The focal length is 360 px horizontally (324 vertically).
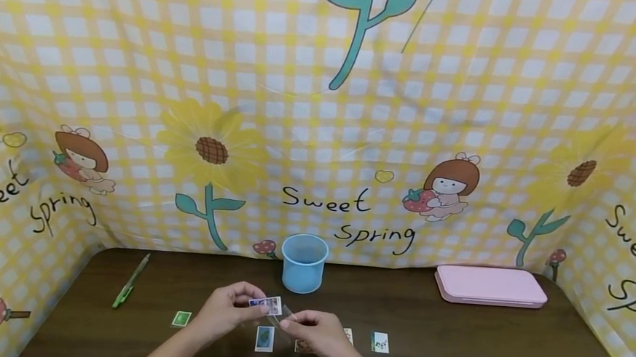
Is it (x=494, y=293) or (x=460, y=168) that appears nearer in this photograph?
(x=460, y=168)

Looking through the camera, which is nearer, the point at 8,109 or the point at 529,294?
the point at 8,109

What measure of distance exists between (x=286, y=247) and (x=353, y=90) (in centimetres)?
38.1

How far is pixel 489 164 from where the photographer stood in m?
0.60

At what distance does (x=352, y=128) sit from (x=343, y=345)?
0.35 m

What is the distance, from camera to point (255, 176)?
1.957 ft

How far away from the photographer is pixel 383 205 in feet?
2.15

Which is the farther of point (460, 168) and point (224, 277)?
point (224, 277)

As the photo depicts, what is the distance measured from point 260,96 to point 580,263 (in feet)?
2.40

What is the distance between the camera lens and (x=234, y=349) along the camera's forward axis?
0.58m

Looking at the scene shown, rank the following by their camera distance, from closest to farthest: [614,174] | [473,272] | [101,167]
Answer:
1. [101,167]
2. [614,174]
3. [473,272]

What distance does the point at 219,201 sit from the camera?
668 mm

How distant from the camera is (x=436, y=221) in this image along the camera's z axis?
68.5 cm

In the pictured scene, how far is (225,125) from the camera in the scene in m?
0.54

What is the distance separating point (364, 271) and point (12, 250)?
64.8 centimetres

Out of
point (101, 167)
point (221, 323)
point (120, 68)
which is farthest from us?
point (101, 167)

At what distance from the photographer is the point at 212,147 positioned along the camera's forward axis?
1.891 ft

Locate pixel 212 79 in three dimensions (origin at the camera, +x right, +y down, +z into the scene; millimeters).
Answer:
(-145, -150, 490)

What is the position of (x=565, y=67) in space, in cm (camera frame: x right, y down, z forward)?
(33.9, -16.9, 51.0)

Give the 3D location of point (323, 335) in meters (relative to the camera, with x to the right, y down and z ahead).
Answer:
(0.008, 0.244, 0.485)

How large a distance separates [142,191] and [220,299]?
0.27 metres

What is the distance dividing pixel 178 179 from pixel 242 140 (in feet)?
0.56

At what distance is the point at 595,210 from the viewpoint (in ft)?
2.33
